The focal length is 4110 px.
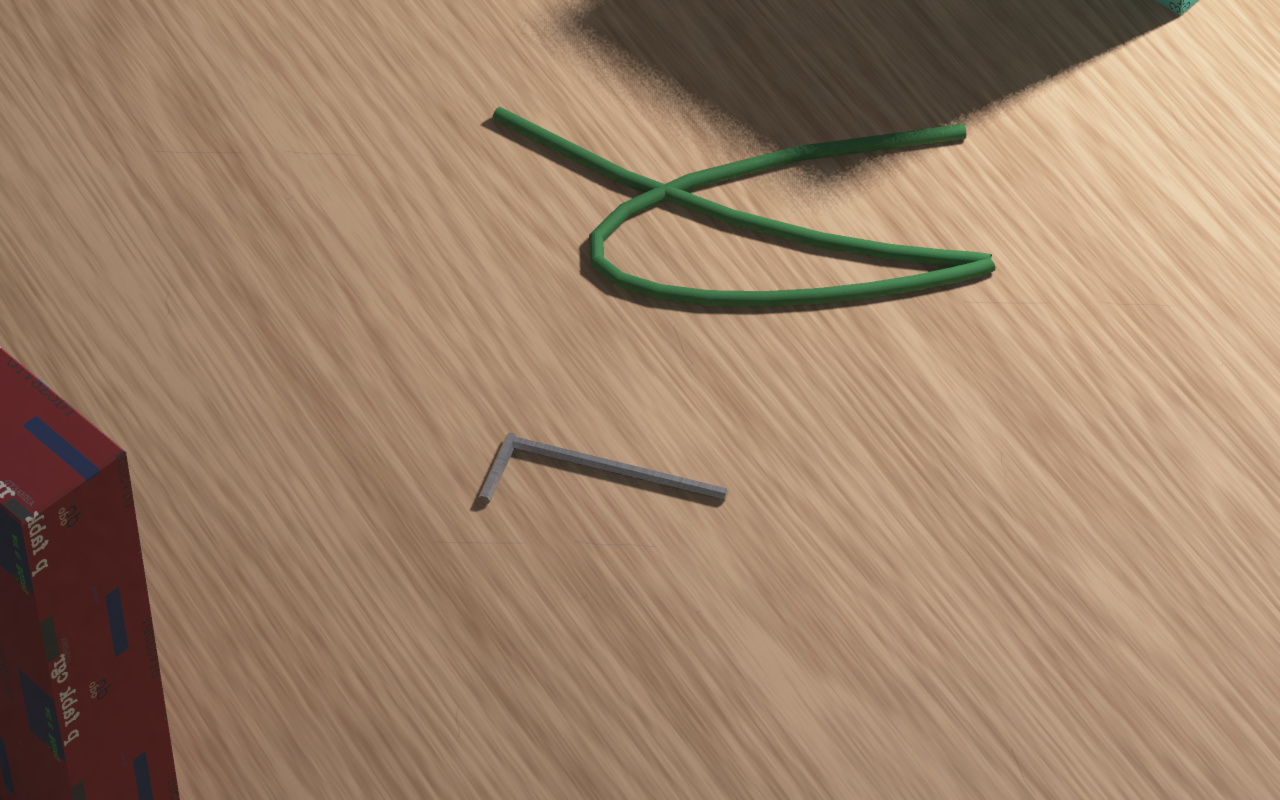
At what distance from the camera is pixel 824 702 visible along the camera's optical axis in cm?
132.5

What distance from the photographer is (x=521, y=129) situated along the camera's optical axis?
148.9 centimetres

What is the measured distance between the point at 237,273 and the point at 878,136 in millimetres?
236

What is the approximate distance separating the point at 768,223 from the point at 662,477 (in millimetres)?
122

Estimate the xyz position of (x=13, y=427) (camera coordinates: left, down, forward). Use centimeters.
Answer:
(17.8, 0.8, 116.7)

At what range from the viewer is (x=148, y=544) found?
1369mm

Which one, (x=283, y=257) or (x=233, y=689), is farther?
(x=283, y=257)

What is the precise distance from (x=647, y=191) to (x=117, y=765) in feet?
1.08

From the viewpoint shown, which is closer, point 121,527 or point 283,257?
point 121,527

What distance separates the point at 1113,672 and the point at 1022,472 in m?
0.09

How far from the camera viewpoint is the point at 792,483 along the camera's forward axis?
138.5cm

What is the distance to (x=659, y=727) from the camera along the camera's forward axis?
1.32 metres

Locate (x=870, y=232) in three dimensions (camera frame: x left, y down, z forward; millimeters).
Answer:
(-82, -60, 1460)

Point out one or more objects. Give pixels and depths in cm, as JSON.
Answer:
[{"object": "hex key", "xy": [592, 463], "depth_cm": 138.7}]

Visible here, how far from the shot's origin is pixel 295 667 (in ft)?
4.38

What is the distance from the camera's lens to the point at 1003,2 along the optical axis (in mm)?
1537

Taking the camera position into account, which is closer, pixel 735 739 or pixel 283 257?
pixel 735 739

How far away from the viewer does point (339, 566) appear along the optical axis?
136.3cm
